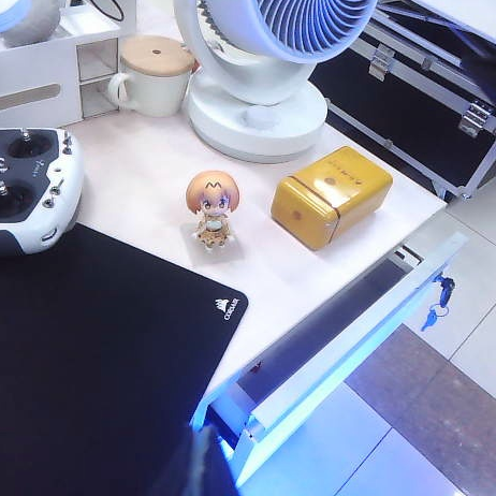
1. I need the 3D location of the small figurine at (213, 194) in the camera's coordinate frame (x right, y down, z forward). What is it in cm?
(-3.5, -4.5, 48.9)
